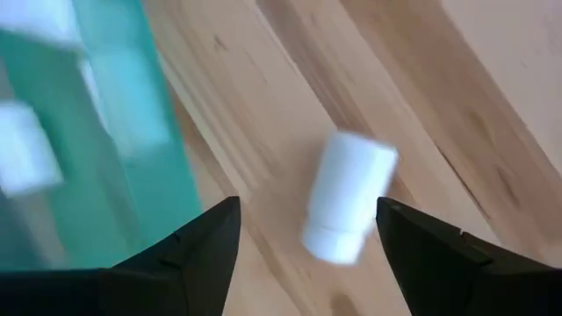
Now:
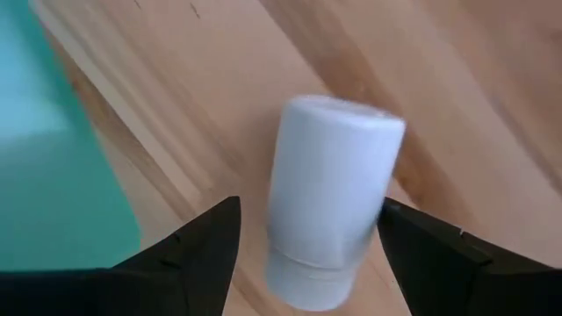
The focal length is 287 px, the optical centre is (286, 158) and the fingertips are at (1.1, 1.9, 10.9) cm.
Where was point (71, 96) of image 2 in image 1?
[173, 119]
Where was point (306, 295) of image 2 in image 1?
[327, 248]
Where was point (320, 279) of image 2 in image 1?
[338, 238]
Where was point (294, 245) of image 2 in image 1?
[325, 217]
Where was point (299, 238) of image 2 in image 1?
[329, 212]
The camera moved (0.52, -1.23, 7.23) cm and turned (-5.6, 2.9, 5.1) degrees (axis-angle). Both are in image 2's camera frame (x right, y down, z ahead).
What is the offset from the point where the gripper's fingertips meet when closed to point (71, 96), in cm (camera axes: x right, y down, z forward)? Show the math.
In image 1: (173, 119)
Lens distortion: small
Without the rotation = (173, 119) rotated by (5.6, -2.9, -5.1) degrees = (149, 100)
Parallax in x = 149 - 71 = 78 px
Pixels from centre = 149 - 286 = -137 px
Depth = (focal length * move right - pixels from centre * move ahead) / parallax = (287 * 0.52 - (-137) * 7.23) / 78 = (149.24 - (-990.51)) / 78 = 1139.75 / 78 = 14.6 cm
Right of the camera ~ -11.1 cm
Down from the camera ~ -3.2 cm
Offset = (right, down, depth) - fingertips = (-11.1, -3.2, 14.6) - (1.1, 1.9, 10.9) = (-12.2, -5.1, 3.7) cm
Would the fingertips close on that exact spot? no
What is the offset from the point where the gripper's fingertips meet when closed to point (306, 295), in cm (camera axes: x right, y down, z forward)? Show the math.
In image 1: (327, 248)
Lens distortion: small
Without the rotation = (327, 248) rotated by (5.6, -2.9, -5.1) degrees = (318, 214)
Parallax in y = 214 - 295 = -81 px
Pixels from centre = 214 - 158 = 56 px
Depth = (focal length * move down - pixels from centre * move ahead) / parallax = (287 * (-1.23) - 56 * 7.23) / (-81) = (-353.01 - 404.88) / (-81) = -757.89 / (-81) = 9.4 cm
Right of the camera = (x - centre x) * depth / focal length = (306 - 286) * 9.4 / 287 = 0.7 cm
Down from the camera = (y - centre y) * depth / focal length = (295 - 158) * 9.4 / 287 = 4.5 cm
Offset = (right, down, depth) - fingertips = (0.7, 4.5, 9.4) - (1.1, 1.9, 10.9) = (-0.4, 2.6, -1.5) cm
Would the fingertips close on that exact spot? no
